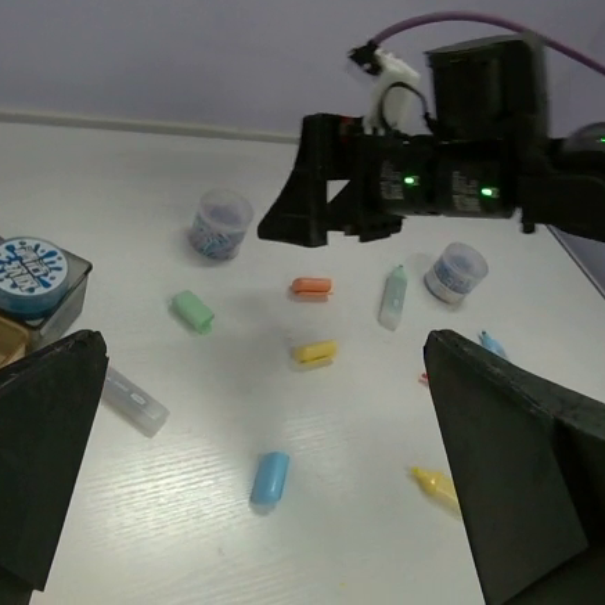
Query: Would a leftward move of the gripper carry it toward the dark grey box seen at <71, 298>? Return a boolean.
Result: true
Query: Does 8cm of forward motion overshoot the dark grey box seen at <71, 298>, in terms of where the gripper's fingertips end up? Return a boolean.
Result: false
